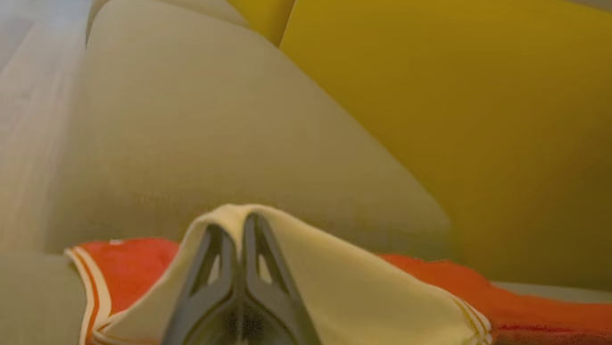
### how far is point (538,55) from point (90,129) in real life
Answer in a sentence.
The segment joining point (90,129) and point (538,55) has a length of 64.6 centimeters.

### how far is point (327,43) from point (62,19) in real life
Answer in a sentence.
The segment joining point (62,19) and point (327,43) has a length of 156.6 centimeters.

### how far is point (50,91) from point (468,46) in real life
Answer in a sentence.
The segment joining point (468,46) and point (50,91) has a length of 120.4 centimeters.

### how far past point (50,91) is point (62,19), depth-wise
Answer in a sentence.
In this image, point (62,19) is behind point (50,91) by roughly 74.4 centimeters.

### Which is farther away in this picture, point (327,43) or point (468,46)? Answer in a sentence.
Of point (327,43) and point (468,46), the one sitting further away is point (327,43).

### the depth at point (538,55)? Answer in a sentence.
From where the picture was taken, point (538,55) is about 69.9 centimeters away.

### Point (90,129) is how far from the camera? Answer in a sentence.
The camera is separated from point (90,129) by 52.7 centimeters.

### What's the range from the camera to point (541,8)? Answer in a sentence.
The scene depth at point (541,8) is 75.8 centimeters.

